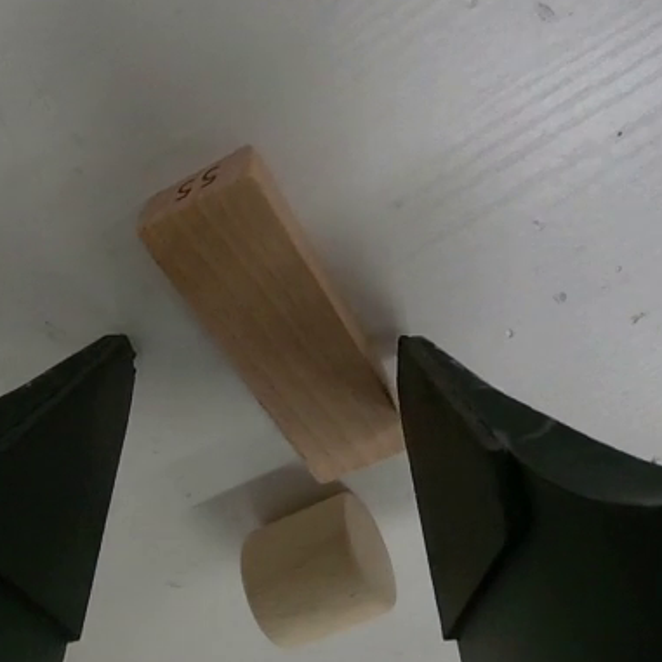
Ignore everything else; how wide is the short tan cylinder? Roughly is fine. About 0.04 metres
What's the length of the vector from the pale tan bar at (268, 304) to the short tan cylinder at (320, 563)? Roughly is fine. About 0.07 metres
